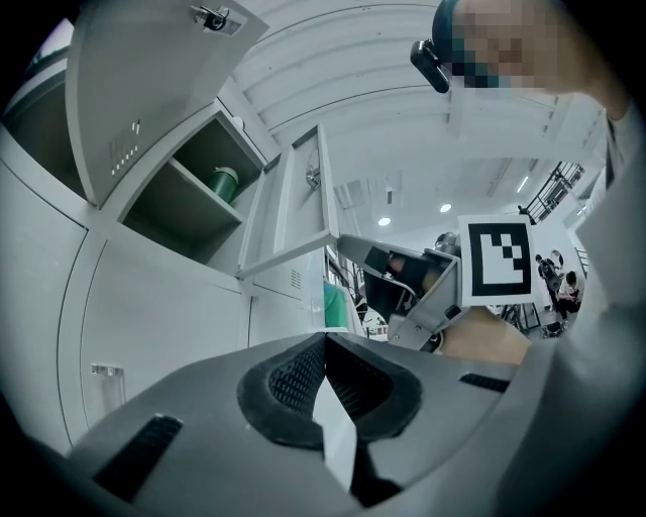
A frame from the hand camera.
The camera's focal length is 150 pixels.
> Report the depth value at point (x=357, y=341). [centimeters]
9.1 cm
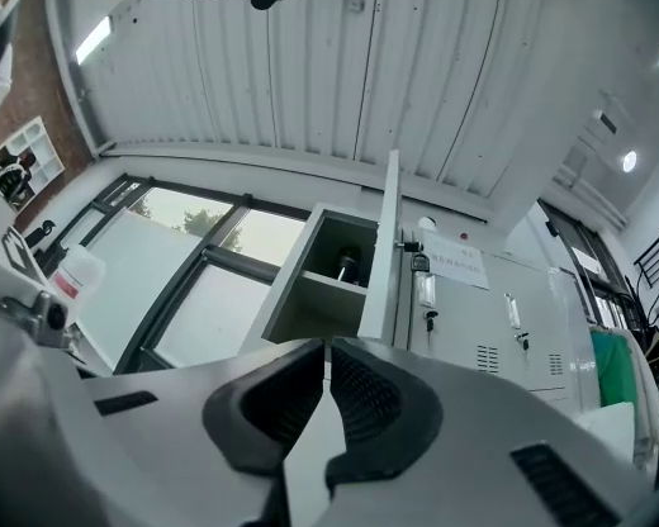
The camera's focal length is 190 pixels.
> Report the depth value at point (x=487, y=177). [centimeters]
120.8 cm
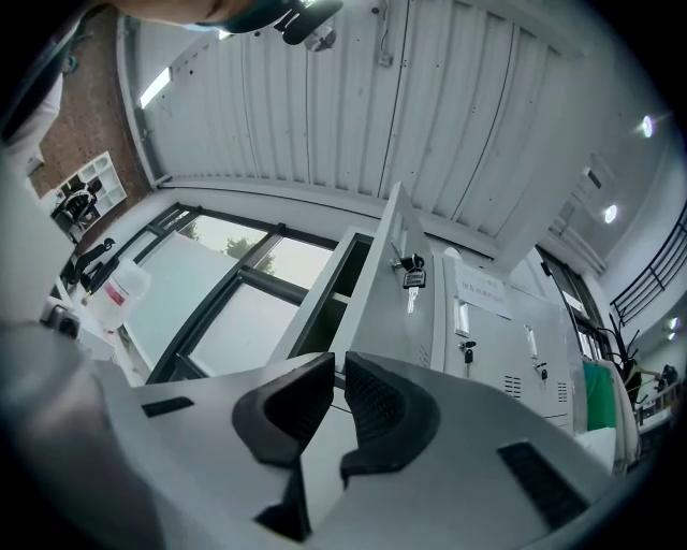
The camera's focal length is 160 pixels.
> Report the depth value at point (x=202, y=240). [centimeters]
165.9 cm
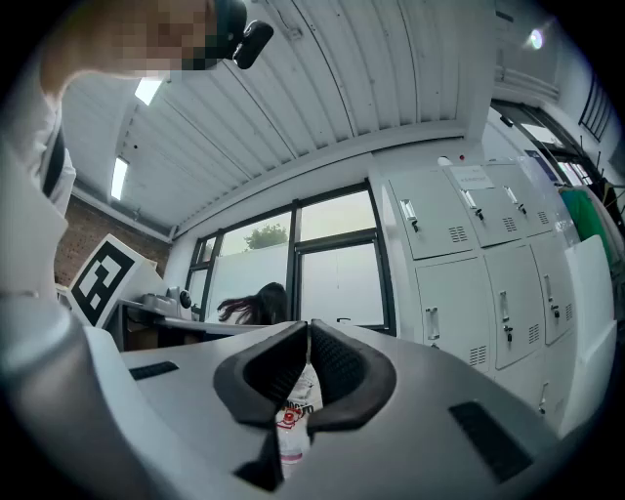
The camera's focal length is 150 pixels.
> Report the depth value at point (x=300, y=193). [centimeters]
189.0 cm
